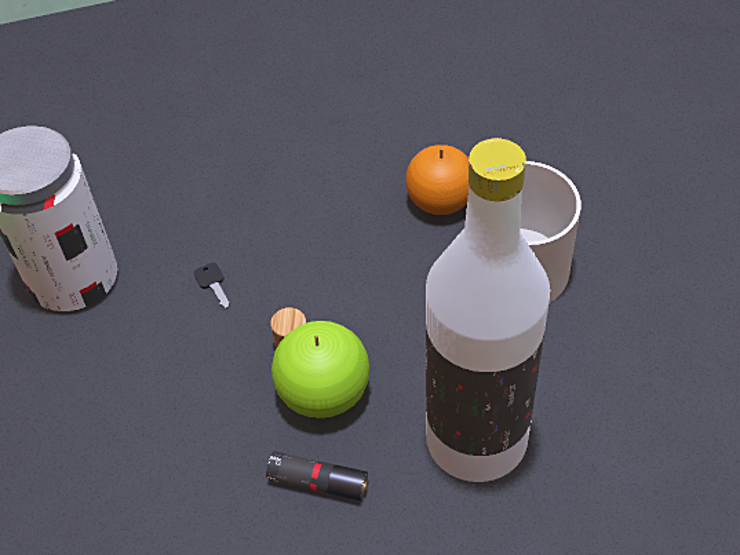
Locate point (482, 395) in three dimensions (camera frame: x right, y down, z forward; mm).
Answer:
(72, 75, 696)

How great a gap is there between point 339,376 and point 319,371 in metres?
0.015

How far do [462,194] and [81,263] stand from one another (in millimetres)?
308

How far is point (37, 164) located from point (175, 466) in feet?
0.782

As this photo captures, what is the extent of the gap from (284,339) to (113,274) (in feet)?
0.592

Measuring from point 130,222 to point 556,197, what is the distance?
0.363m

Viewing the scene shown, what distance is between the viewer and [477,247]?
2.018ft

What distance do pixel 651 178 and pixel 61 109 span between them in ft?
1.791

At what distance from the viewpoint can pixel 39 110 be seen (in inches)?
40.99

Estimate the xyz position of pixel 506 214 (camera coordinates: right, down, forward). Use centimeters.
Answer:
(7.4, -3.4, 59.1)

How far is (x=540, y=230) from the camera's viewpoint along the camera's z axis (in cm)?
92.1

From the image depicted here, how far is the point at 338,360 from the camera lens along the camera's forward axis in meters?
0.788

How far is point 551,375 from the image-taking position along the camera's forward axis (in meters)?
0.845

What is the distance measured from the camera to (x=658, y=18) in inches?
42.90

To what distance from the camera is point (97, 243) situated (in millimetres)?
865

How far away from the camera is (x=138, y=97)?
3.437 feet

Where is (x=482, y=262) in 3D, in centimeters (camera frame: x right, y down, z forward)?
(6.4, -0.9, 62.0)

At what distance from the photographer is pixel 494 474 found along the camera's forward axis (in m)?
0.787
